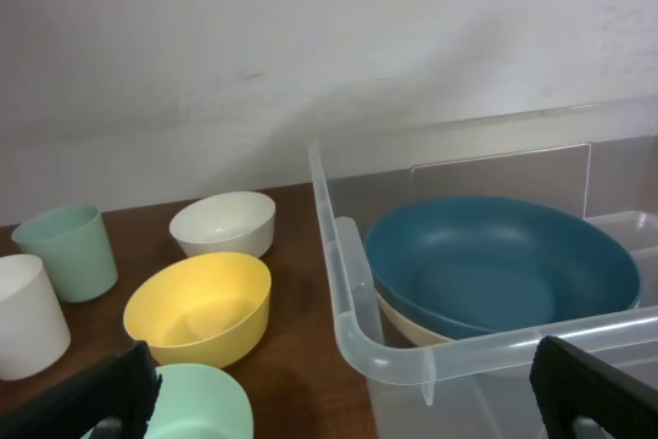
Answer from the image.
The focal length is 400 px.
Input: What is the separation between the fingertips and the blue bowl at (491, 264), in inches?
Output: 11.8
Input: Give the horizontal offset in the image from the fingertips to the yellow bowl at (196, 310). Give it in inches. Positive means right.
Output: -5.7
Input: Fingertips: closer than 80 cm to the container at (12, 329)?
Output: yes
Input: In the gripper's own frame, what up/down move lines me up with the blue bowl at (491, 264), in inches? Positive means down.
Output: 4.9
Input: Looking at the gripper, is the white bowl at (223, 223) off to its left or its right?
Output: left
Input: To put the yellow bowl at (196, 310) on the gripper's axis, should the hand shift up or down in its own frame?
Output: down
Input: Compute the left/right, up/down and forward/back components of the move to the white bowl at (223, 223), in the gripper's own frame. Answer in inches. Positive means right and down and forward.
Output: [-6.2, 5.9, 14.8]
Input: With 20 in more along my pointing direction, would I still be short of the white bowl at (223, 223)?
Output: no
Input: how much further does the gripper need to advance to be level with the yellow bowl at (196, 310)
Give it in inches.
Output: 8.9
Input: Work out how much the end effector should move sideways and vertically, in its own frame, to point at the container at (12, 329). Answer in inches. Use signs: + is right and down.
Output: [-10.3, 5.4]
